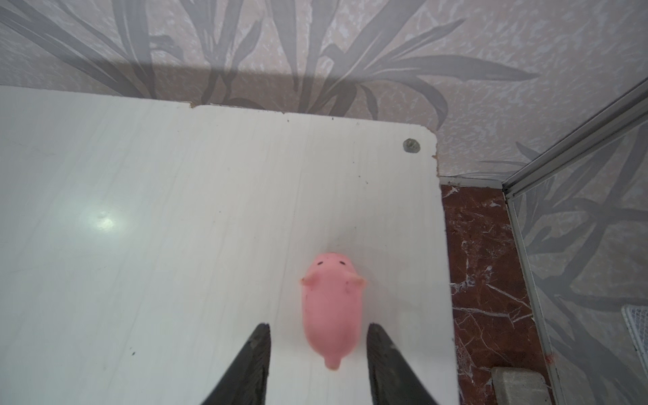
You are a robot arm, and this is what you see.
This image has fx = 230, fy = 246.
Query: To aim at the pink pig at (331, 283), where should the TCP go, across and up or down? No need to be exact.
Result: Right: 9 mm, up: 7 mm
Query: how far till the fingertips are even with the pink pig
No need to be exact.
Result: 19 mm
